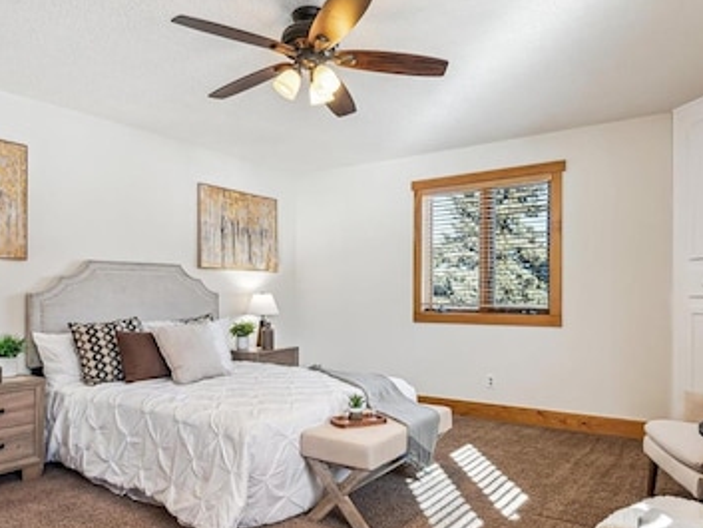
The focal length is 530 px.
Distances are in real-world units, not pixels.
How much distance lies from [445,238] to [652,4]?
9.61ft

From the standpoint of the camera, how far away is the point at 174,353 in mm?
3548

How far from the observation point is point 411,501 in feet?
9.47

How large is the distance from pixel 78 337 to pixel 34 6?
203cm

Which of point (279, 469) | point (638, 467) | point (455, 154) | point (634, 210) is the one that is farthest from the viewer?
point (455, 154)

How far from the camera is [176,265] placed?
15.5 ft

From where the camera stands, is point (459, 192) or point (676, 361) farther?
point (459, 192)

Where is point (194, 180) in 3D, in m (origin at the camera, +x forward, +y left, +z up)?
(5.00, 1.46, 0.76)

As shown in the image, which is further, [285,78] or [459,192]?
[459,192]

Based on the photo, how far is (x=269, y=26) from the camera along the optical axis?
2.81 m

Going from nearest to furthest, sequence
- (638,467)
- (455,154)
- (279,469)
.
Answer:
(279,469) < (638,467) < (455,154)

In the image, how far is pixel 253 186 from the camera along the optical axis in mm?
5650

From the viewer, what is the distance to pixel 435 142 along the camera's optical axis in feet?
16.2

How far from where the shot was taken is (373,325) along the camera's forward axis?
561cm

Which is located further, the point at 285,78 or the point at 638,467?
the point at 638,467

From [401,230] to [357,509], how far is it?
10.5ft

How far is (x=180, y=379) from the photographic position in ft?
11.3

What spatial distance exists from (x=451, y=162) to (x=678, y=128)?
6.15ft

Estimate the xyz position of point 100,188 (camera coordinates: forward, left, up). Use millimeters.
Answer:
(4263, 1994, 588)

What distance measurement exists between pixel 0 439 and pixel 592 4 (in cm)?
393

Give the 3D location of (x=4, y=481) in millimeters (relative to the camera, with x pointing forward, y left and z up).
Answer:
(3188, 2126, -1337)

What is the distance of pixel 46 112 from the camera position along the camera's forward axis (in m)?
3.94

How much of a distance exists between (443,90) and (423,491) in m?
2.55
